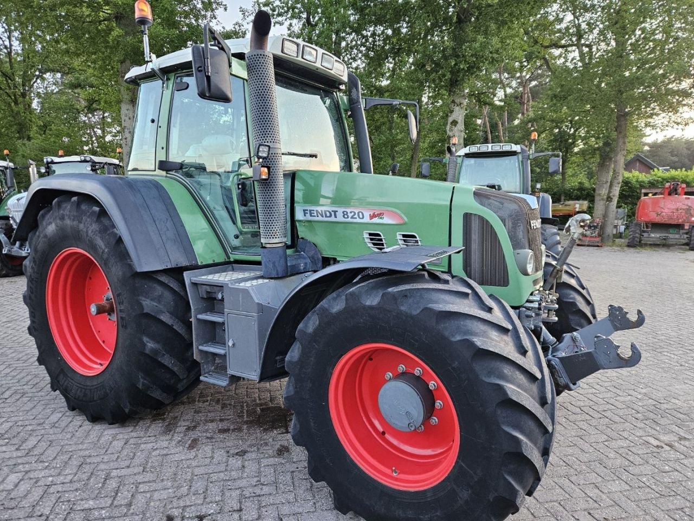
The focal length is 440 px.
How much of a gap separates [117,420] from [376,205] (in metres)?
2.36

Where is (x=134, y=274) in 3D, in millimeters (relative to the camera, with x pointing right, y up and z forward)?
(-1374, -93, 2875)

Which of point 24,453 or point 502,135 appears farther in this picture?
point 502,135

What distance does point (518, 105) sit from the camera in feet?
74.3

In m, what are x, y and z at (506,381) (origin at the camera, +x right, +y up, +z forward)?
(0.63, -0.48, 1.77)

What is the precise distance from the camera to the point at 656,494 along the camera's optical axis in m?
2.46

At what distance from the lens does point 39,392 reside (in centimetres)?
385

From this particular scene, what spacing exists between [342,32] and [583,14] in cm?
802

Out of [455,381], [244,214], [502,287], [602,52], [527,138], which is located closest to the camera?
[455,381]

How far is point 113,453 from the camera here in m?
2.86

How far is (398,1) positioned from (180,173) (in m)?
10.9

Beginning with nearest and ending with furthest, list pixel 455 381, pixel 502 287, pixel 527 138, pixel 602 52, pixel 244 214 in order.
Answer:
pixel 455 381, pixel 502 287, pixel 244 214, pixel 602 52, pixel 527 138

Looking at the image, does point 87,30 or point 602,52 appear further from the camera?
point 602,52

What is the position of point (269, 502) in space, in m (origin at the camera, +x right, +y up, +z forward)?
(-0.42, -1.31, 2.39)

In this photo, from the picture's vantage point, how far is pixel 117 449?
2.92m

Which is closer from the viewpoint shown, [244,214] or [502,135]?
[244,214]

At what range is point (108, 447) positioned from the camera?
2.94m

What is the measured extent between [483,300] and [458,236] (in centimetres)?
70

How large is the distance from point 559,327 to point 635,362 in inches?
55.0

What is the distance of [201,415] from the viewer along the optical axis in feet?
11.1

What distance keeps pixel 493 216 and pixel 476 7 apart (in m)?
11.2

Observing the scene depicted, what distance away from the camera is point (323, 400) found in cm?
221

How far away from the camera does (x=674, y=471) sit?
2691 mm
